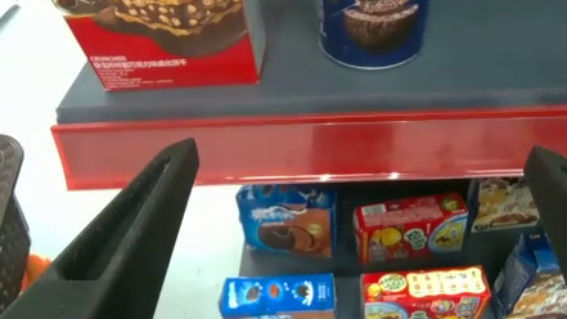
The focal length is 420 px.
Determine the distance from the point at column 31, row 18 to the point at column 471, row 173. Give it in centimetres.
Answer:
Around 285 centimetres.
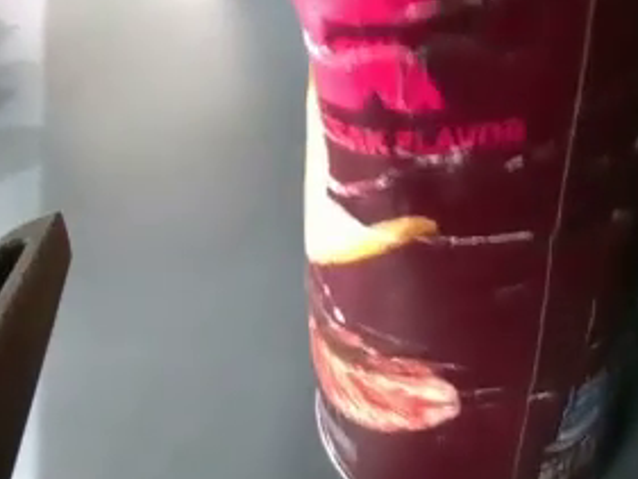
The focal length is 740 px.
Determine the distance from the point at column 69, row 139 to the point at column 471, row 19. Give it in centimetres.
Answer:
Around 22 centimetres.
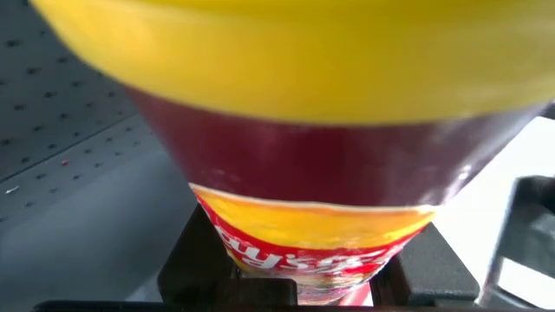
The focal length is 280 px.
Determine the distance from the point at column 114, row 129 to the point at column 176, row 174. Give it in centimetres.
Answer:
Around 9 centimetres.
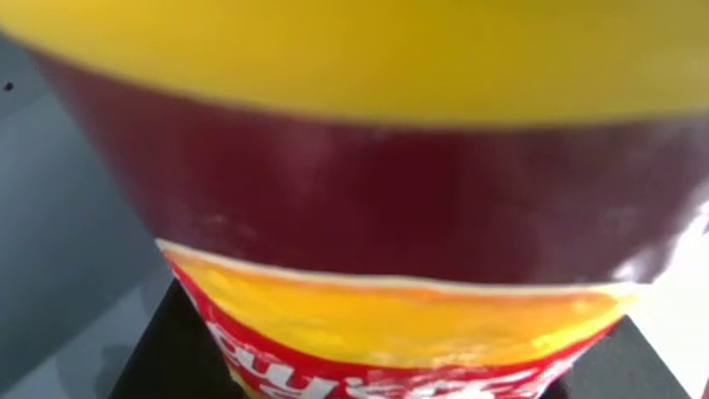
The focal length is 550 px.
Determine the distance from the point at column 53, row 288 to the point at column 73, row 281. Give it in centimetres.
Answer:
Around 1 centimetre.
